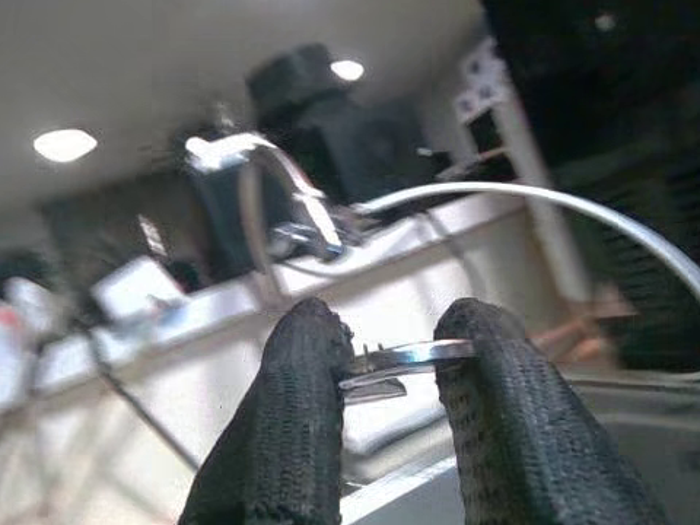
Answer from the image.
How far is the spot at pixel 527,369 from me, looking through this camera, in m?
approximately 0.075 m
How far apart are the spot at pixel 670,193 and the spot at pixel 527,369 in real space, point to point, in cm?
approximately 49.6 cm
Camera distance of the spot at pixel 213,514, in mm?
approximately 61 mm
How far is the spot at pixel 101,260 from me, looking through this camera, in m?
approximately 0.559 m
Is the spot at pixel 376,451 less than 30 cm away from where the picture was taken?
no
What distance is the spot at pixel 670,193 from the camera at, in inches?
approximately 19.6 in
